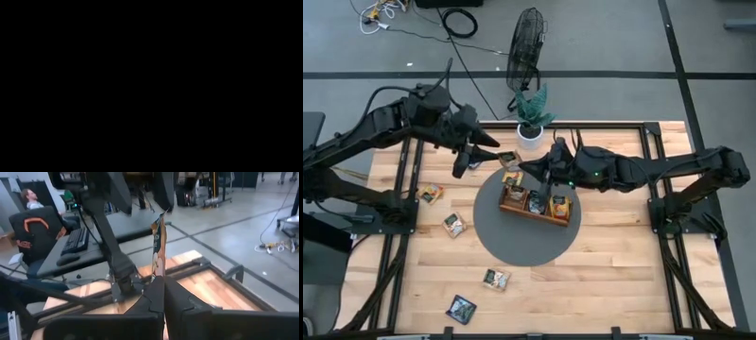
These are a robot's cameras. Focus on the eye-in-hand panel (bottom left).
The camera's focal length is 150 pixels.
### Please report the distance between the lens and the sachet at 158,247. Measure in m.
0.137 meters

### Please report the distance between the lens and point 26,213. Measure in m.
1.740 meters

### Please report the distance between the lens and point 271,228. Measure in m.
2.688 meters

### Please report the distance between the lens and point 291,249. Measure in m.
2.049 meters

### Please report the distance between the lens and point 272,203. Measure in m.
3.745 meters

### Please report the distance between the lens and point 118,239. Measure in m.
0.818 meters

